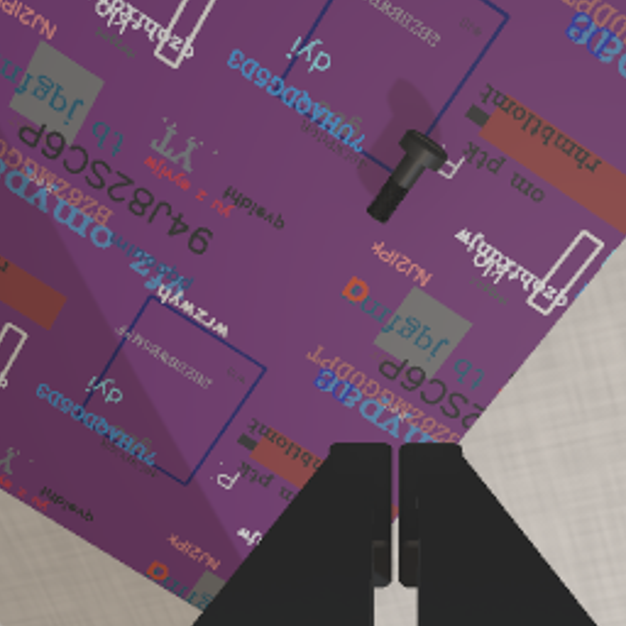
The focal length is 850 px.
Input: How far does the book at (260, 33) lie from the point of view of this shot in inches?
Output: 7.6 inches
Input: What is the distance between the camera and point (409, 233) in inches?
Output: 8.1 inches
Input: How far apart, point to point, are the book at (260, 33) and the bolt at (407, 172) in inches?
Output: 1.9 inches
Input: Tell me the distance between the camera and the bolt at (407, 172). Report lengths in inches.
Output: 7.6 inches
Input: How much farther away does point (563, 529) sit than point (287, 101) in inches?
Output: 1.9 inches
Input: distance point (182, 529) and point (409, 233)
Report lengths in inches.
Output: 4.4 inches
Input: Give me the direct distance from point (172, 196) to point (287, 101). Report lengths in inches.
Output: 1.5 inches
